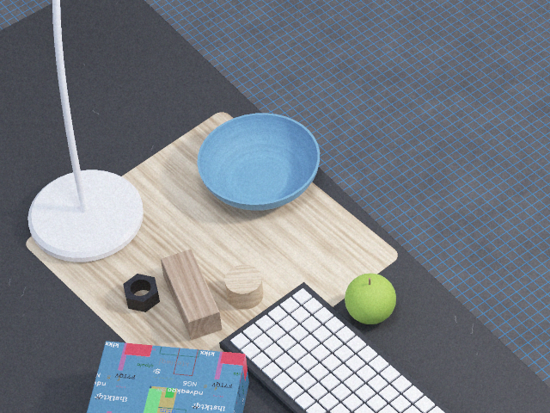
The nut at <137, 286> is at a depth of 2.23m.
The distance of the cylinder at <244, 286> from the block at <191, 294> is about 0.06m.
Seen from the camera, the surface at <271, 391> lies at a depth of 2.11m.
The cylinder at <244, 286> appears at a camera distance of 2.19m.
